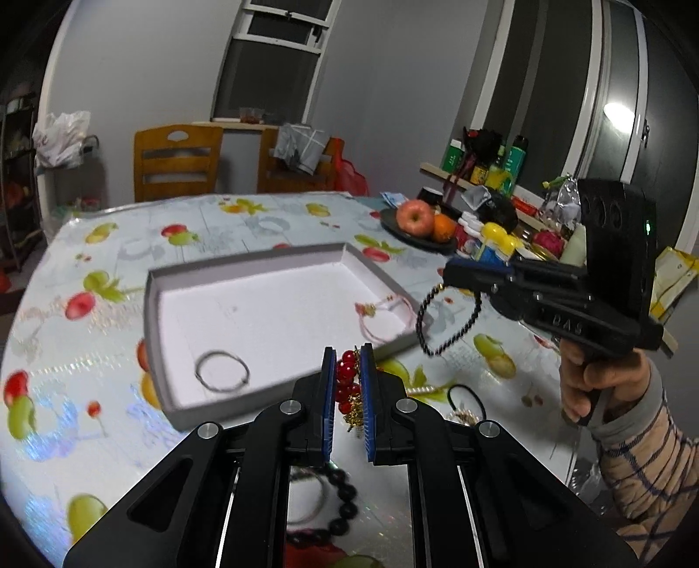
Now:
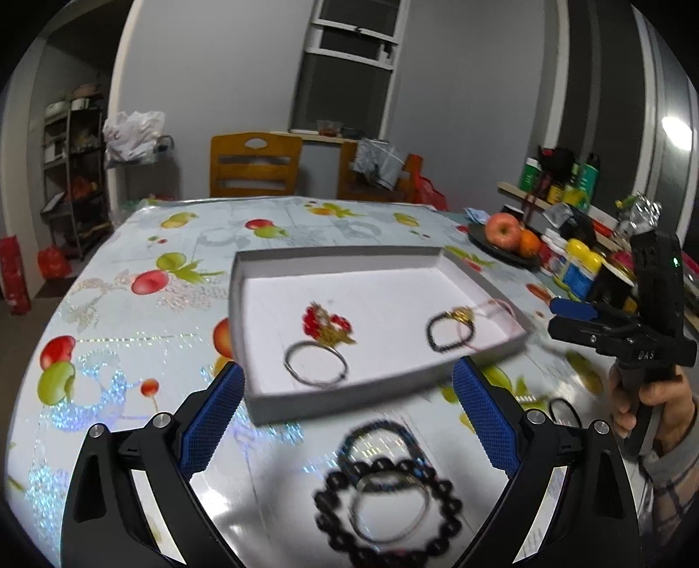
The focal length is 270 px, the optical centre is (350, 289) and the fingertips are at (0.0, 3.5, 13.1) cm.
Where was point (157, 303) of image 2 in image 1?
[88, 327]
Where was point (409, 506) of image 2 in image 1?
[310, 493]
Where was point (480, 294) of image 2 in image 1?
[381, 288]
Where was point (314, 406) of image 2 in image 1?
[219, 412]
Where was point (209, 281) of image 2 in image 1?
[129, 298]
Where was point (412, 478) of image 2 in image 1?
[306, 469]
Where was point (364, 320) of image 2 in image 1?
[267, 324]
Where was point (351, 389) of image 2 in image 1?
[252, 394]
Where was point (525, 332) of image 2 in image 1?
[423, 323]
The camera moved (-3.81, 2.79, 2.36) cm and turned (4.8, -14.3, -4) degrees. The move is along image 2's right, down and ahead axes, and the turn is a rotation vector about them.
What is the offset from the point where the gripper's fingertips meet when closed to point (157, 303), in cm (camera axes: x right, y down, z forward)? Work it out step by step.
Match in image 1: (88, 327)
Lens distortion: too large to triangulate
Depth by eye ≈ 23.5 cm
Right of the camera ≈ -20.6 cm
Down from the camera ≈ 1.5 cm
Offset = (right, down, depth) - fingertips = (-20.6, 1.5, 23.5) - (0.0, 3.5, 13.1) = (-20.6, -2.0, 10.4) cm
Would the fingertips close on that exact spot? no
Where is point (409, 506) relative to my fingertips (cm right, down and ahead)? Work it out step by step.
Match in image 1: (310, 493)
Lens distortion: too large to triangulate
Depth by eye ≈ 12.3 cm
Right of the camera ≈ 3.7 cm
Down from the camera ≈ 13.4 cm
Offset = (right, down, depth) - fingertips = (3.7, 13.4, 12.3) - (0.0, 3.5, 13.1) = (3.7, 9.9, -0.8) cm
Would the fingertips close on that exact spot? no
